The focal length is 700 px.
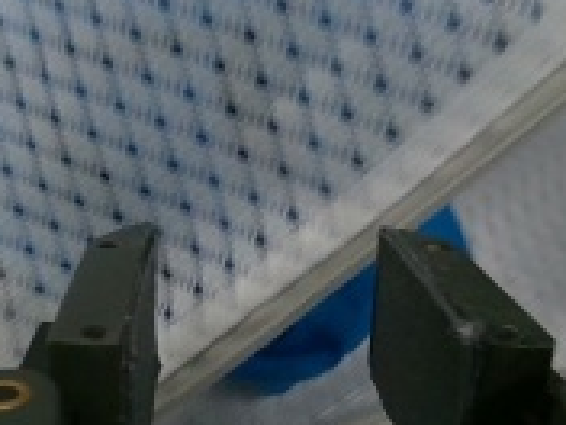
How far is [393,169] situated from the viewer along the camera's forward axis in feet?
0.41

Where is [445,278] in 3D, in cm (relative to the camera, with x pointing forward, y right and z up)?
(9.0, 2.0, -0.8)

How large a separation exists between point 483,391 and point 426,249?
27mm

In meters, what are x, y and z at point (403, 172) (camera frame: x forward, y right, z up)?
(0.125, 0.020, 0.007)

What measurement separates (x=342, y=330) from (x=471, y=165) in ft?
0.13

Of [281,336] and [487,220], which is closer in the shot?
[281,336]

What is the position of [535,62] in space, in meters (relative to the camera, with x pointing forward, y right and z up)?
(0.122, 0.040, 0.024)

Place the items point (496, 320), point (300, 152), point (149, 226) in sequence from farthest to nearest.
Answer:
point (300, 152), point (149, 226), point (496, 320)

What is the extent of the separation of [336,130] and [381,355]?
4.5cm

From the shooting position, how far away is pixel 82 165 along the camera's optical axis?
0.14 m

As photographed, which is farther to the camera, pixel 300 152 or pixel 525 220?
pixel 525 220

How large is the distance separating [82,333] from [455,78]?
0.264ft

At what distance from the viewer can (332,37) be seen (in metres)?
0.13

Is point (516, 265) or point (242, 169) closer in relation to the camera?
point (242, 169)

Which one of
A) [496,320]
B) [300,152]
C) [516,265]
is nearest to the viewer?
[496,320]

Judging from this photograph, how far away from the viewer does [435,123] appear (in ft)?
0.41

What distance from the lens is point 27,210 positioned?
0.447 ft

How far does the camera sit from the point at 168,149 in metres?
0.13

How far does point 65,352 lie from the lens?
0.231 ft

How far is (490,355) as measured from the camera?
0.247 ft

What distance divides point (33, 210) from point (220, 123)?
41mm

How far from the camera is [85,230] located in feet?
0.44
